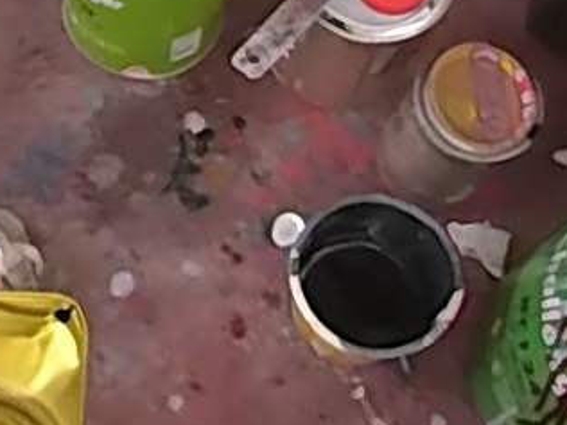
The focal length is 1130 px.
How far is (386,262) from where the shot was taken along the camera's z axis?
0.73 metres

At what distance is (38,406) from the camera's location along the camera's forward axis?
436 millimetres

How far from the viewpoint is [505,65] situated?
67.7 centimetres

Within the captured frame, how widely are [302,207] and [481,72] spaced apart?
0.458 ft

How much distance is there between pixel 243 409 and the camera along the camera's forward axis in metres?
0.70

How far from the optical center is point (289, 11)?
25.51 inches

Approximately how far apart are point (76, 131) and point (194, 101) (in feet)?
0.27

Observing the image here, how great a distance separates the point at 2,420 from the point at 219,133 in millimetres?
345

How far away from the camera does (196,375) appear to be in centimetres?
70.1

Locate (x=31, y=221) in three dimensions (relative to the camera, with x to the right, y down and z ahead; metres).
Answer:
(-0.159, 0.006, 0.705)

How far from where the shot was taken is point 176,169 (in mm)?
733

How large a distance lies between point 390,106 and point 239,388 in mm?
211

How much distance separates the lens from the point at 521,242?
759 mm

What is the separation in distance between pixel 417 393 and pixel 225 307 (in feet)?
0.43

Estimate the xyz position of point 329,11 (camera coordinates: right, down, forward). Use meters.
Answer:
(0.026, -0.117, 0.654)

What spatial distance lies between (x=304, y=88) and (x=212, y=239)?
0.12 metres

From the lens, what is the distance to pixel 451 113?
670 mm

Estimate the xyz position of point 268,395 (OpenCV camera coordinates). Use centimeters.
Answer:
(-1.0, 11.1, 70.2)
